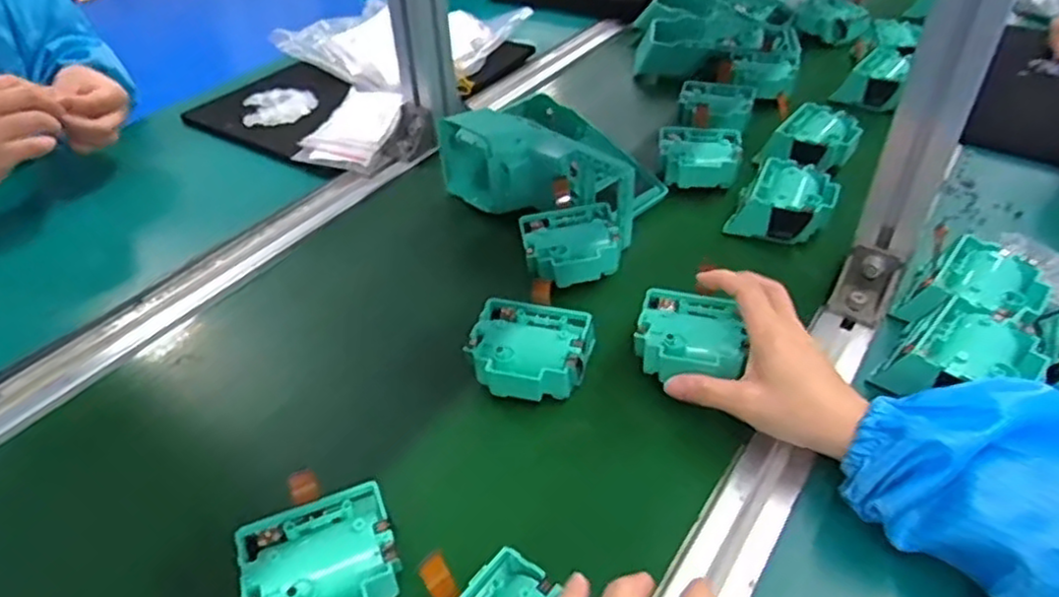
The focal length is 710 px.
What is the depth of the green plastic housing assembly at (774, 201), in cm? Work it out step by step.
Edge pixels: (722, 232), (840, 187)
Real size: about 10.6 cm
Apparent size = sqrt((840 - 722)^2 + (232 - 187)^2) = 126 px
Distance = focal length * real size / apparent size = 710 * 10.6 / 126 = 59.7 cm
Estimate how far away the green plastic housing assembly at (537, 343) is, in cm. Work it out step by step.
Edge pixels: (463, 349), (593, 349)
Real size: about 8.6 cm
Apparent size = 593 - 463 = 130 px
Distance = focal length * real size / apparent size = 710 * 8.6 / 130 = 47.0 cm
